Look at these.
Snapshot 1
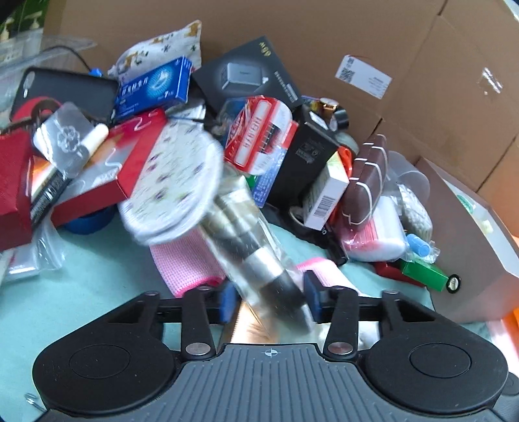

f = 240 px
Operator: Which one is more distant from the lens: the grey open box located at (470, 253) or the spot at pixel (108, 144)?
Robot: The grey open box located at (470, 253)
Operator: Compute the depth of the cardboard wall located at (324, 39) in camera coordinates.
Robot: 26 centimeters
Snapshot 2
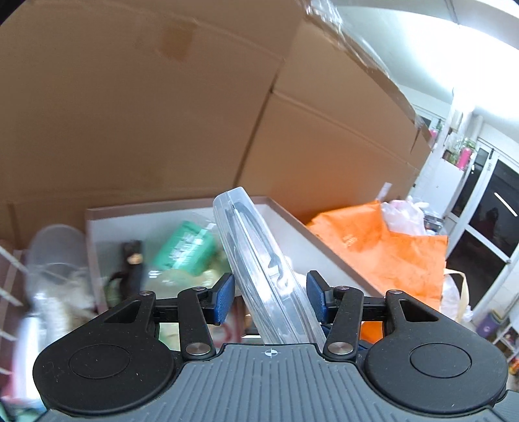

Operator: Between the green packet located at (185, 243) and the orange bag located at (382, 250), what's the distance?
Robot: 49 centimeters
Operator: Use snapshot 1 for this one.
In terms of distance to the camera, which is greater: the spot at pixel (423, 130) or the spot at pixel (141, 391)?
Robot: The spot at pixel (423, 130)
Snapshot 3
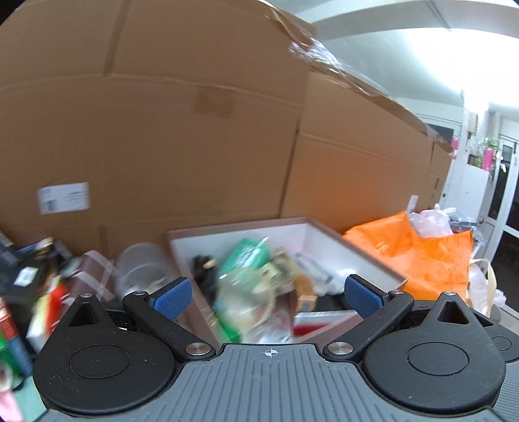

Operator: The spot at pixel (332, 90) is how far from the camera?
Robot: 43 centimeters
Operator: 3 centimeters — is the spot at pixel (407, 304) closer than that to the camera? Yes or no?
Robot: No
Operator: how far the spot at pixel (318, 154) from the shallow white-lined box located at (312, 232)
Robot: 17 centimeters
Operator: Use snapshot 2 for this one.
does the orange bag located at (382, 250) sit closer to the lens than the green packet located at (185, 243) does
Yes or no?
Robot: No
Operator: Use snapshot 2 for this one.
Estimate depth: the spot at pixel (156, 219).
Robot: 31 centimeters
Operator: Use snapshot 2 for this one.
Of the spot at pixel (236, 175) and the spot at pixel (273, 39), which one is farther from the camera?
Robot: The spot at pixel (236, 175)
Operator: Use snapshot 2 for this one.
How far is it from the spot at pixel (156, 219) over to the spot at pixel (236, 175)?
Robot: 14 centimeters
